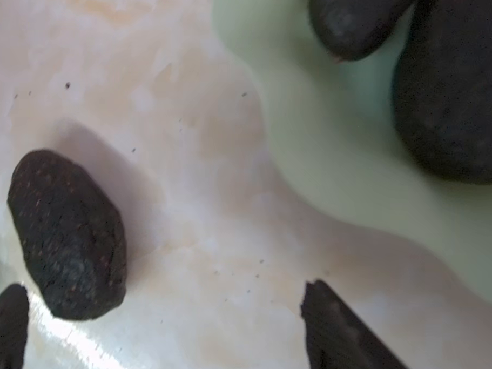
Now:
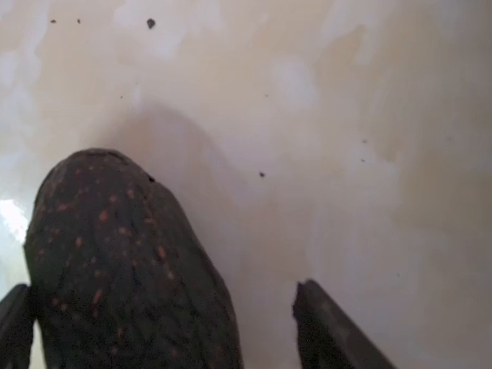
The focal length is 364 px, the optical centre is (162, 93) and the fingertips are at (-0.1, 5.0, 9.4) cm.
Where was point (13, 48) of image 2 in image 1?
out of view
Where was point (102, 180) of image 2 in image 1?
[39, 160]
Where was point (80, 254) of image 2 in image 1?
[30, 189]
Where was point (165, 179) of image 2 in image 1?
[81, 162]
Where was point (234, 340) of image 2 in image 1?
[122, 237]
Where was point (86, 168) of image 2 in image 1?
[31, 157]
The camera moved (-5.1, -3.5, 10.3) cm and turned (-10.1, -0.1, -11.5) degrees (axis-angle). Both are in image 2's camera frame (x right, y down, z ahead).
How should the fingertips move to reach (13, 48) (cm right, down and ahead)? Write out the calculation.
Same point in image 1: out of view, so can't triangulate
Estimated depth ~ 13.8 cm
Right of the camera = (x - centre x) * depth / focal length = (13 - 162) * 13.8 / 364 = -5.6 cm
Down from the camera = (y - centre y) * depth / focal length = (48 - 93) * 13.8 / 364 = -1.7 cm
From the fingertips = (right, down, depth) - fingertips = (-5.6, -1.7, 13.8) - (-0.1, 5.0, 9.4) = (-5.5, -6.7, 4.4) cm
Between the fingers? no
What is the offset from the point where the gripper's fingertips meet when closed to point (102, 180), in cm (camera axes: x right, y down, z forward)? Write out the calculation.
Same point in image 1: (39, 160)
Lens distortion: small
With the camera's turn undone = (39, 160) rotated by (10.1, 0.1, 11.5) degrees = (37, 70)
Disparity in y = 70 - 180 = -110 px
Pixels from centre = 70 - 93 = -23 px
Depth = (focal length * move down - pixels from centre * move ahead) / disparity = (364 * (-3.5) - (-23) * 10.3) / (-110) = (-1274 - (-236.9)) / (-110) = -1037.1 / (-110) = 9.4 cm
Right of the camera = (x - centre x) * depth / focal length = (102 - 162) * 9.4 / 364 = -1.5 cm
Down from the camera = (y - centre y) * depth / focal length = (180 - 93) * 9.4 / 364 = 2.2 cm
From the fingertips = (right, down, depth) - fingertips = (-1.5, 2.2, 9.4) - (-0.1, 5.0, 9.4) = (-1.4, -2.8, 0.0) cm
Between the fingers? no
